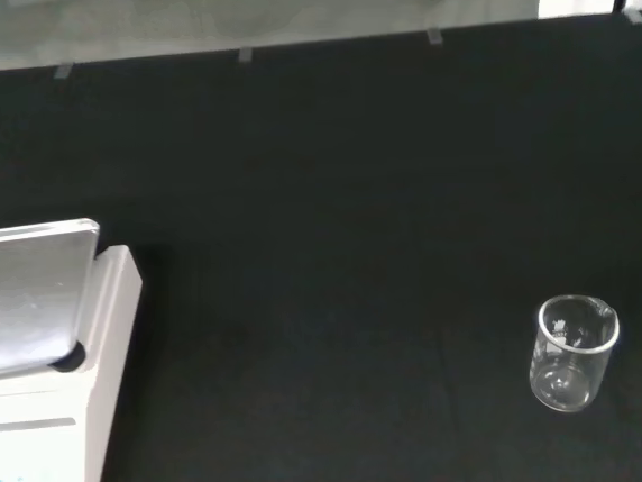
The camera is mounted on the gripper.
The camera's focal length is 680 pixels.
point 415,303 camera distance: 24.4 inches.
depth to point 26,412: 19.8 inches.
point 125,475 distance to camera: 20.4 inches.
